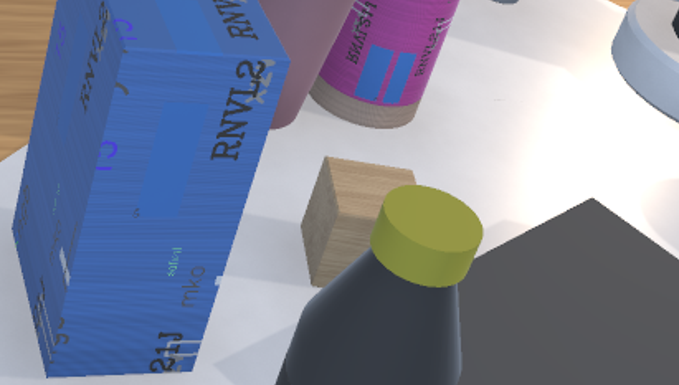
the box located at (141, 147) depth (from camera) (cm)	44.9
point (5, 382) depth estimate (cm)	49.8
point (428, 25) range from camera (cm)	68.8
distance from camera to point (633, 207) (cm)	73.4
camera-nearest of point (167, 116) and point (450, 215)	point (450, 215)
point (175, 61) depth from viewpoint (cm)	43.1
sensor-to-point (47, 90) distance (cm)	51.4
true distance point (450, 215) to the box located at (141, 147) (cm)	12.4
